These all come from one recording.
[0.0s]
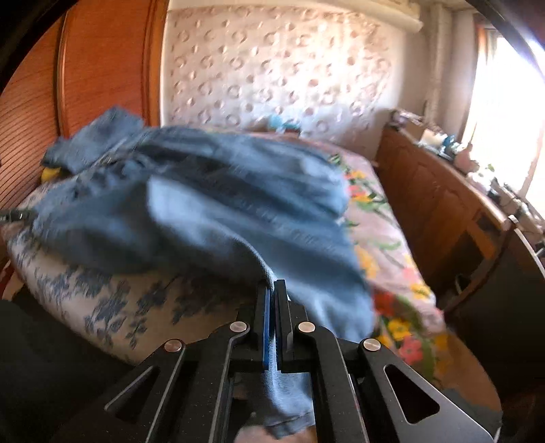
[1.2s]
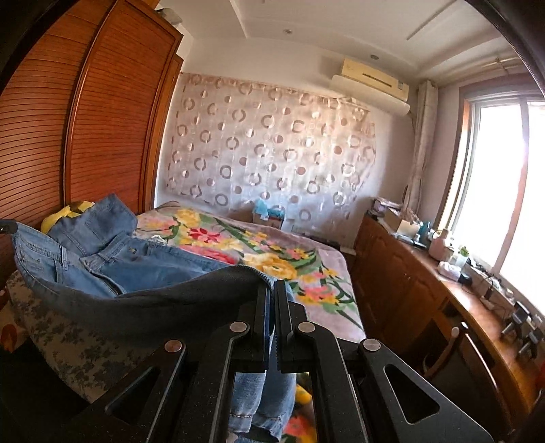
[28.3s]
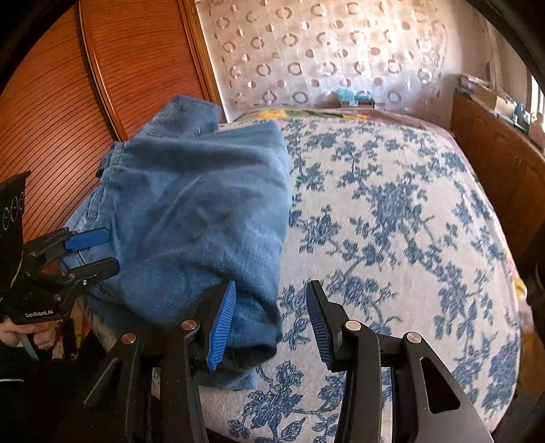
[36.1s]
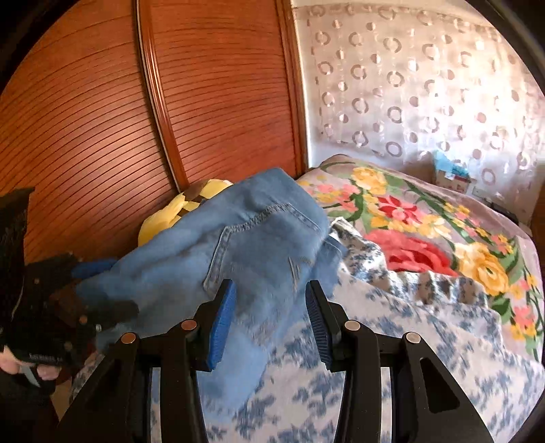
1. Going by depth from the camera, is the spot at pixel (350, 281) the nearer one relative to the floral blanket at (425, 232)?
yep
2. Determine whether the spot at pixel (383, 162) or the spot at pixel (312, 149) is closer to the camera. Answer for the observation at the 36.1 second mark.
spot at pixel (383, 162)
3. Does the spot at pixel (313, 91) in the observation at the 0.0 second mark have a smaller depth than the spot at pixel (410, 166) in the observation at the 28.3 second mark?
nope
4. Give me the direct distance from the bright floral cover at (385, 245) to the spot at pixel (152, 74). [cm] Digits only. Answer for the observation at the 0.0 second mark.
165.4
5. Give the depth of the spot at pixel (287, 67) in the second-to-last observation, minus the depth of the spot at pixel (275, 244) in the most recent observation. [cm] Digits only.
133.4
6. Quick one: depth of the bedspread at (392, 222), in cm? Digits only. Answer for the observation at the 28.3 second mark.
18.1
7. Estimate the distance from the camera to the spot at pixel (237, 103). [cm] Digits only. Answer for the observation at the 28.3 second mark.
200.0
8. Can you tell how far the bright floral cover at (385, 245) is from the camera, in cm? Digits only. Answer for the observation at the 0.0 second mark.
54.3
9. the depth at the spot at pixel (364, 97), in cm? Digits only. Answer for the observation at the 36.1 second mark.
138.5
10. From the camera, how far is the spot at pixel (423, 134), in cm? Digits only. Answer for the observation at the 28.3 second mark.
29.6
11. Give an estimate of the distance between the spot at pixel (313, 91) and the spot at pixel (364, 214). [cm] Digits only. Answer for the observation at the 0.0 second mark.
162.0
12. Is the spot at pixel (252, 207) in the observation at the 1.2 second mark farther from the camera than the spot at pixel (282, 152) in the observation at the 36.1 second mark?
yep
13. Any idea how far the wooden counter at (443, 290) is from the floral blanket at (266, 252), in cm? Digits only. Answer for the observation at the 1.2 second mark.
100.0
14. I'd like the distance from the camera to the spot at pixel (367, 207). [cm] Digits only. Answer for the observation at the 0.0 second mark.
71.4
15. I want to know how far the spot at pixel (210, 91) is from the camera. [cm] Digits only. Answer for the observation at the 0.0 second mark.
173.8
